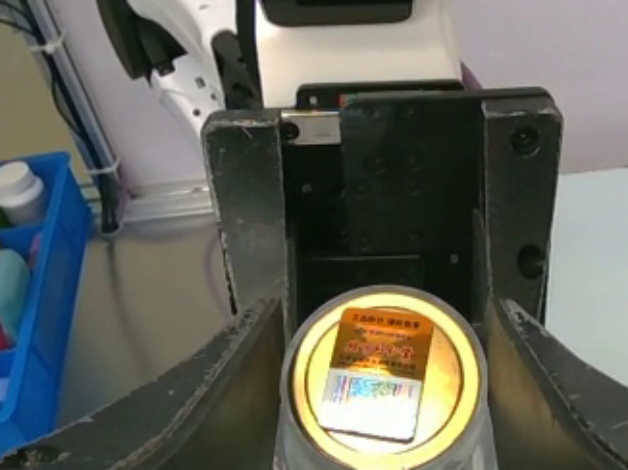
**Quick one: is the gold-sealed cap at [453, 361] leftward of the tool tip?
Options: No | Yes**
No

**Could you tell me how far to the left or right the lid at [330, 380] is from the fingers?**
1 cm to the left

